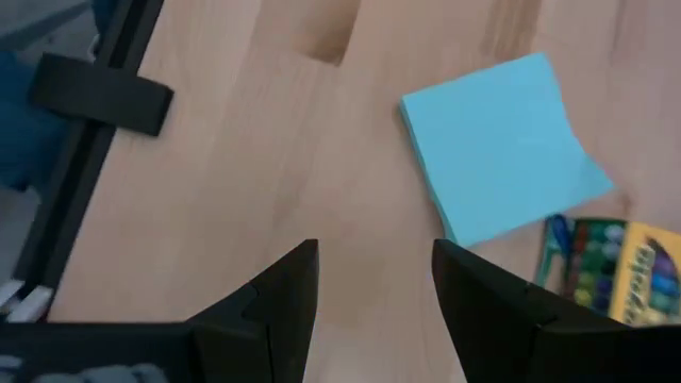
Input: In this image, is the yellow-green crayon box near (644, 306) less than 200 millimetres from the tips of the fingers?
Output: yes
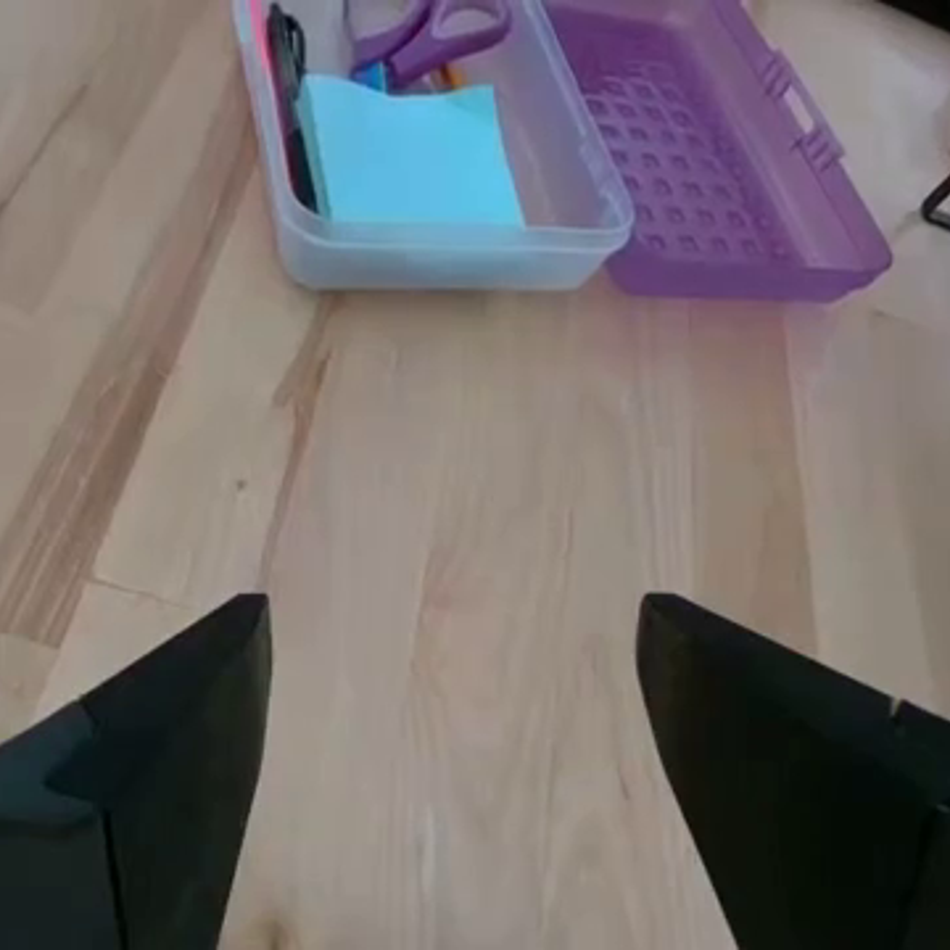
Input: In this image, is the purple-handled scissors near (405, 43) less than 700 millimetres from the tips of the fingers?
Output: yes
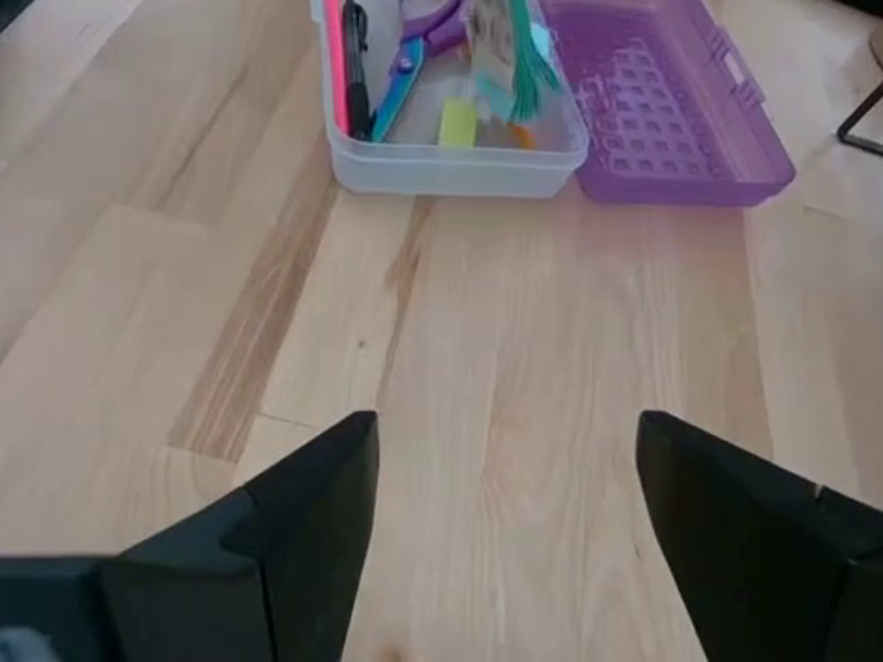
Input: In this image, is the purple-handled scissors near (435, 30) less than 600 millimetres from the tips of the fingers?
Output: yes
